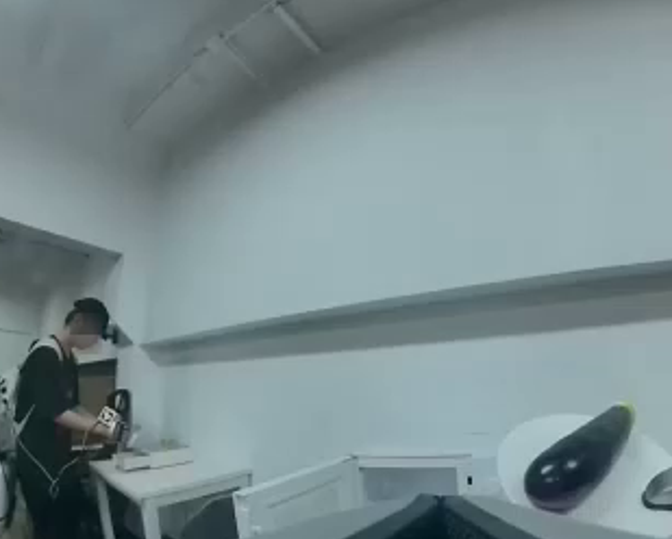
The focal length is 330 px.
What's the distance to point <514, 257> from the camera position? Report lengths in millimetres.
Around 925 millimetres.
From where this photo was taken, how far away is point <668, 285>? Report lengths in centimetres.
Around 71.8 centimetres.
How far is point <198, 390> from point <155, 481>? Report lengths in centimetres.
Around 67.8 centimetres.
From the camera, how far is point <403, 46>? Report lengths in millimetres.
Around 1568 millimetres.
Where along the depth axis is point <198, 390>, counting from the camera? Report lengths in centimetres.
Around 200.6 centimetres.
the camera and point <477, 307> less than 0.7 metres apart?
No.
